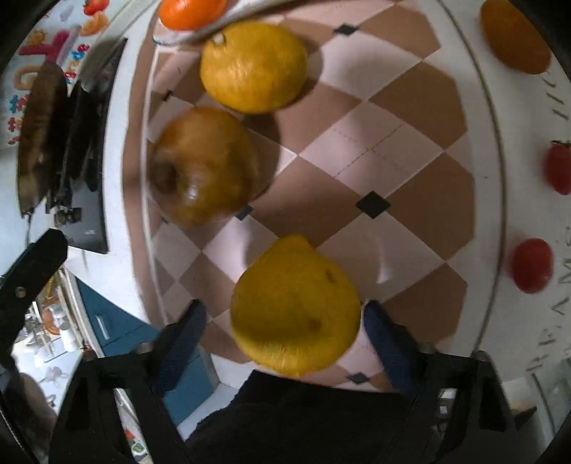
The spot at pixel column 272, row 189 lies at roughly 0.132 meters from the camera.
Of the spot at pixel column 349, row 308 and the spot at pixel column 148, row 304, the lower depth value goes to the spot at pixel column 349, row 308.
For the spot at pixel column 339, row 90 versus the spot at pixel column 297, row 336, the deeper object is the spot at pixel column 339, row 90.
